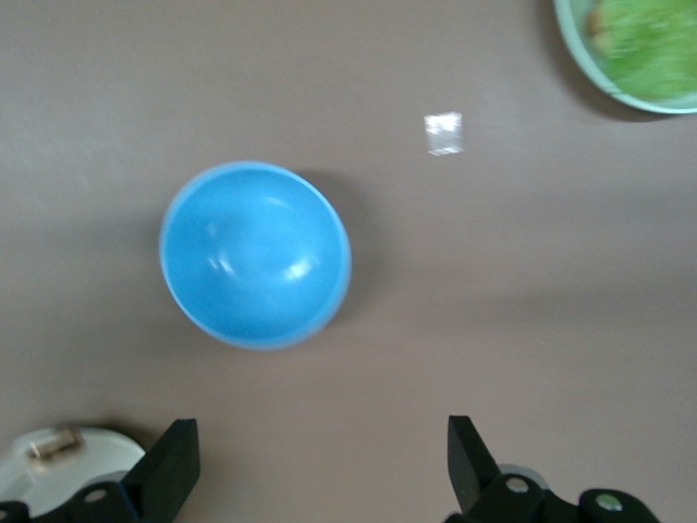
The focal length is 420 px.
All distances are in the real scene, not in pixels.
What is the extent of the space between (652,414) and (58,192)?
21.91 inches

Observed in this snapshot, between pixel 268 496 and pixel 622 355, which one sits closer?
pixel 622 355

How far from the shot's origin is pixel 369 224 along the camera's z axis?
349 millimetres

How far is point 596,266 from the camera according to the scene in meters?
0.36

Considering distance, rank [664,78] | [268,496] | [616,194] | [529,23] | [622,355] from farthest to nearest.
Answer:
[268,496] → [622,355] → [616,194] → [529,23] → [664,78]

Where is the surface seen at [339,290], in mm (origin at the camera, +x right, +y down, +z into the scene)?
(-9, 17, 303)

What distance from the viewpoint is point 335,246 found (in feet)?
1.01

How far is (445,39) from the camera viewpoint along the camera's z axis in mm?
318

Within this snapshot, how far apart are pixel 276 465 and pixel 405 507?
0.13m

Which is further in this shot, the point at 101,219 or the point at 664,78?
the point at 101,219

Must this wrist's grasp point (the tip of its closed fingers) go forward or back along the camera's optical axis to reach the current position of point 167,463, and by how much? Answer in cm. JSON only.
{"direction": "back", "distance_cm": 4.0}

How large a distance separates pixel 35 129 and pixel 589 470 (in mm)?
569

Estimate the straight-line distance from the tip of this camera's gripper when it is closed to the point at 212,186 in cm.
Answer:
19.7

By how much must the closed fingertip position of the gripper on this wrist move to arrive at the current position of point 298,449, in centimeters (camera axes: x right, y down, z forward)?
(-3.9, 10.9, 22.9)

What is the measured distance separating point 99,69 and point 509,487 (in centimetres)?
38.0

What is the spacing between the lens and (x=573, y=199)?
1.131ft

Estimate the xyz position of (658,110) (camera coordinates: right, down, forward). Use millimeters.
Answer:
(223, -113, 304)

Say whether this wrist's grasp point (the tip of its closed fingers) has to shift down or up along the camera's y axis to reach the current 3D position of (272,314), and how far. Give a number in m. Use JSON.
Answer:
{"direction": "up", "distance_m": 0.024}

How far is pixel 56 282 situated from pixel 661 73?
1.625 ft

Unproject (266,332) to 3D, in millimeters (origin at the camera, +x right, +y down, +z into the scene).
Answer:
(-65, 51, 321)

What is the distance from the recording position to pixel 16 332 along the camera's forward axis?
36.7 centimetres

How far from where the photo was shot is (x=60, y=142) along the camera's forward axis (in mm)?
333

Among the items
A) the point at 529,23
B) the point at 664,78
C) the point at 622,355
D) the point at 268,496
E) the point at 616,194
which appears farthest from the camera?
the point at 268,496

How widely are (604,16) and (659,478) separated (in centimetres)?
41.0

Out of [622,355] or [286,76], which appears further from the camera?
[622,355]

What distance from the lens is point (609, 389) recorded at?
0.38 metres

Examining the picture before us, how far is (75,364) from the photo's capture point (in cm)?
37.4
